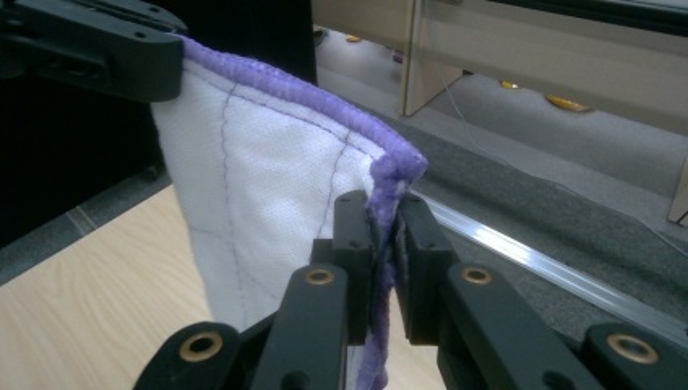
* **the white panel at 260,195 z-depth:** 134 mm
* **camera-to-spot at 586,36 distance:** 1130 mm
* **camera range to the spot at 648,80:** 1095 mm
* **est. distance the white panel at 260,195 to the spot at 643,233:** 1563 mm
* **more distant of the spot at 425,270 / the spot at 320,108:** The spot at 320,108
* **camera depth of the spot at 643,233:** 1241 mm
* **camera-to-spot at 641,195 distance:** 1367 mm
